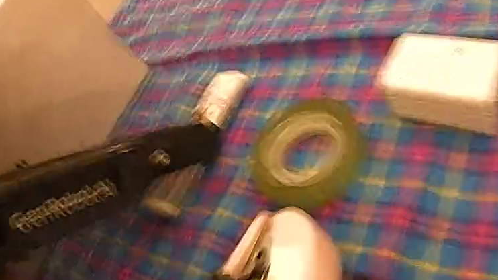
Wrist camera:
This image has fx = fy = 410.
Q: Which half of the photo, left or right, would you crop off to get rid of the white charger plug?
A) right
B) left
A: A
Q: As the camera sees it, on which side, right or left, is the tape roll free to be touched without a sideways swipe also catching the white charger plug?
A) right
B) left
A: B
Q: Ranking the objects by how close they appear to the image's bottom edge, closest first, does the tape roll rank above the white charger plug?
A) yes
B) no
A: A
